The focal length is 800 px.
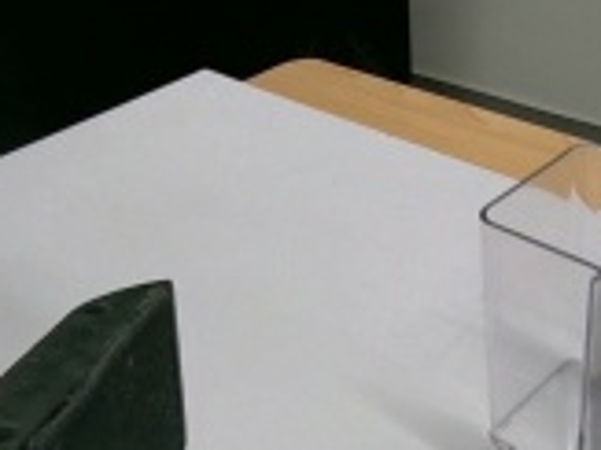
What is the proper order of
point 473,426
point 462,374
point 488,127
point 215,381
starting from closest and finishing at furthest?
point 473,426 < point 462,374 < point 215,381 < point 488,127

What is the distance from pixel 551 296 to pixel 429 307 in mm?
139

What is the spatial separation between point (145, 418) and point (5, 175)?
501 mm

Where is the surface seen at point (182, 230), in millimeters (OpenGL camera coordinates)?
(-64, -4, -461)

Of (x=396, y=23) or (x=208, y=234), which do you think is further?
(x=396, y=23)

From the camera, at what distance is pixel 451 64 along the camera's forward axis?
183.1cm

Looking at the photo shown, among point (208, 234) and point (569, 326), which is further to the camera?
point (208, 234)

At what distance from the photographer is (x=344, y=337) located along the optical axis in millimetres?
361

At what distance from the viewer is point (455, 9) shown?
1749mm

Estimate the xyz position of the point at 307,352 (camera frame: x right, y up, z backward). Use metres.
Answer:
(0.004, -0.057, -0.356)

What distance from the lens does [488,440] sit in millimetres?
296

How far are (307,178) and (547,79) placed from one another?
4.264 ft

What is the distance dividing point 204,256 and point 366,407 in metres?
0.147

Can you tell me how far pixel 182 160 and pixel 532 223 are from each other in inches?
12.32

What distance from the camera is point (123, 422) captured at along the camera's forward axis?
8.1cm

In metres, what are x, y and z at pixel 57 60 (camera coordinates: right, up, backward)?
(-0.374, 0.255, -1.332)

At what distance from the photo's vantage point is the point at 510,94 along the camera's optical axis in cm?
174.6

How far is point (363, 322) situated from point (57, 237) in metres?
0.199

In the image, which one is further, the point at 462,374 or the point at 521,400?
the point at 462,374

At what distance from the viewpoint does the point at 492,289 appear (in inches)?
9.91

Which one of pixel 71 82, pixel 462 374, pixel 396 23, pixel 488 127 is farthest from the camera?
pixel 396 23

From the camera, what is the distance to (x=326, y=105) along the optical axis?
2.030 feet

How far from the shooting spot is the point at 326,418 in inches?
12.61
